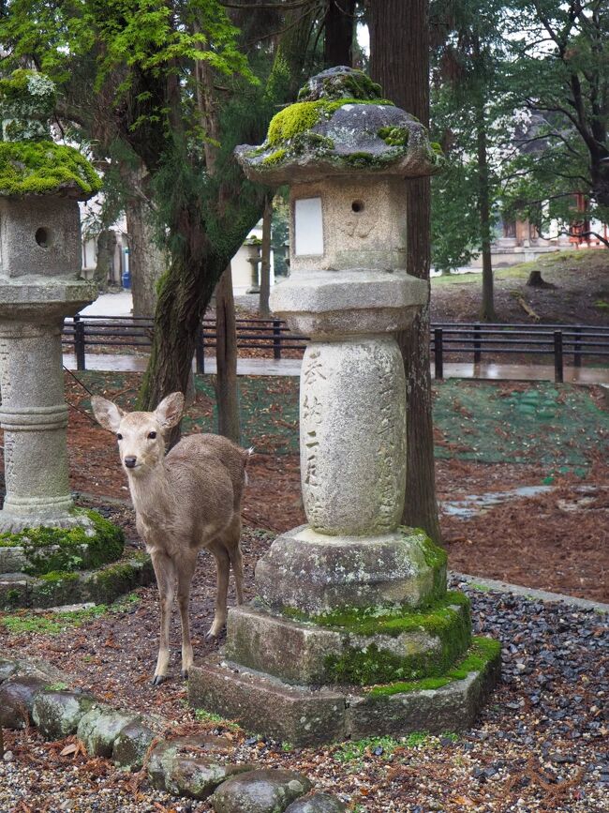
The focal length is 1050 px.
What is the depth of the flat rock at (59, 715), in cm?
532.8
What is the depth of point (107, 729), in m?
5.090
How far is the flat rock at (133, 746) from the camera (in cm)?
493.0
